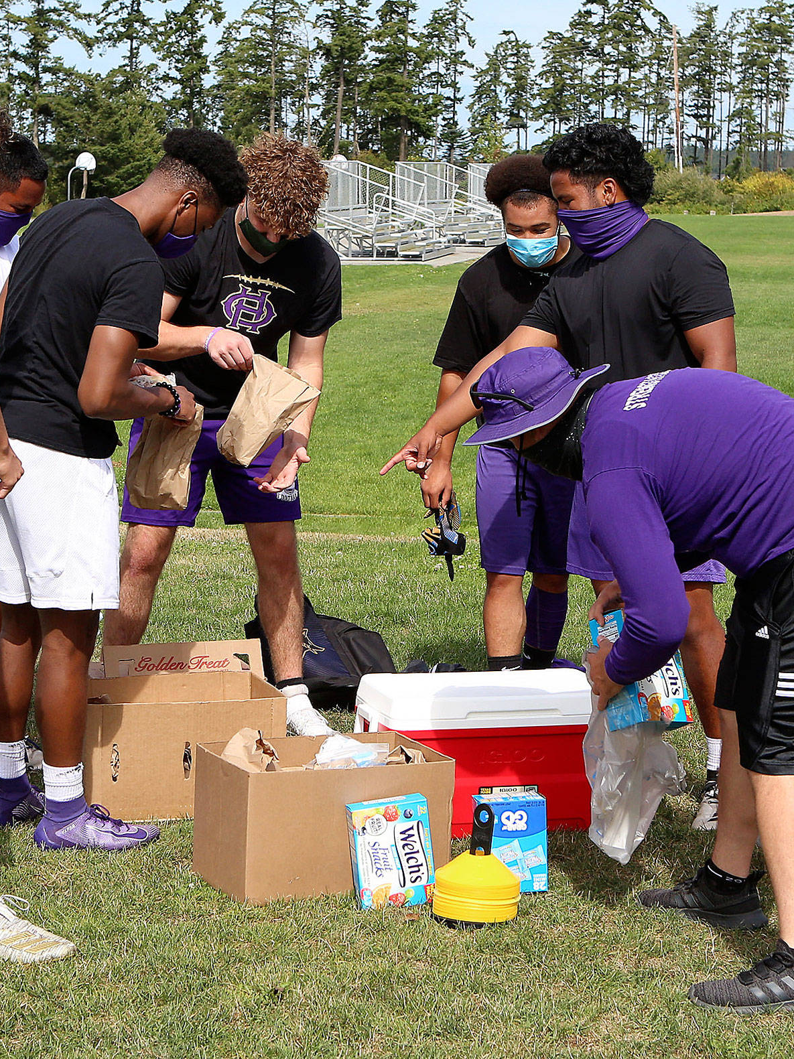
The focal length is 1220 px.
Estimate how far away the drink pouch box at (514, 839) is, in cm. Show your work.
Edges: (521, 786), (521, 892)
Real size ≈ 32.4 cm
Size in the image = 892 - 786 = 106 px
Distance = focal length × real size / size in the image = 1220 × 32.4 / 106 = 372.9 cm
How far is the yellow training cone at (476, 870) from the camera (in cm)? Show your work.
Edges: (480, 803), (480, 927)
Real size ≈ 35.2 cm
Size in the image = 927 - 803 = 124 px
Distance = focal length × real size / size in the image = 1220 × 35.2 / 124 = 346.3 cm
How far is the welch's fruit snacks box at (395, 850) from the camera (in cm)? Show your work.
Edges: (400, 795), (400, 907)
Real size ≈ 32.9 cm
Size in the image = 907 - 795 = 112 px
Distance = focal length × real size / size in the image = 1220 × 32.9 / 112 = 358.4 cm
